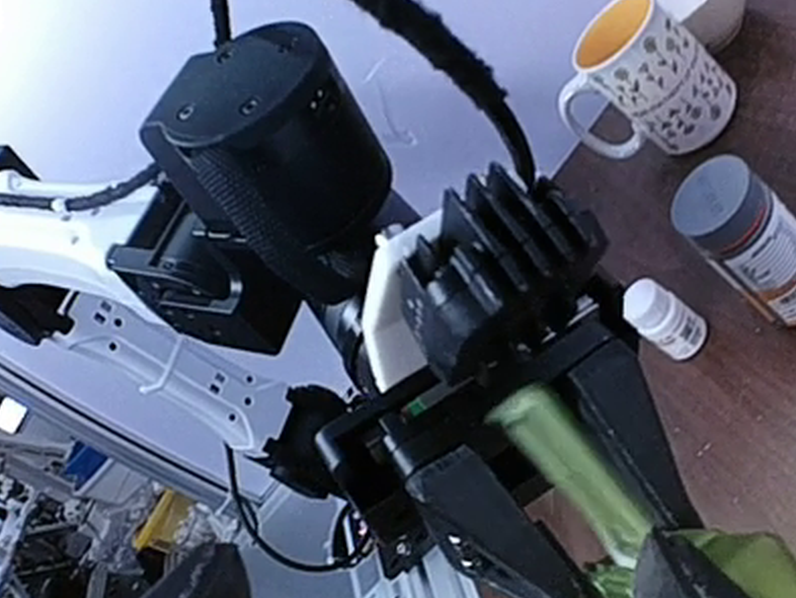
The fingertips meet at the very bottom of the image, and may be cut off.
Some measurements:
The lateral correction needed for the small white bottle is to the right.
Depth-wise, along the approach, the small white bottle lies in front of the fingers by 0.29 m.
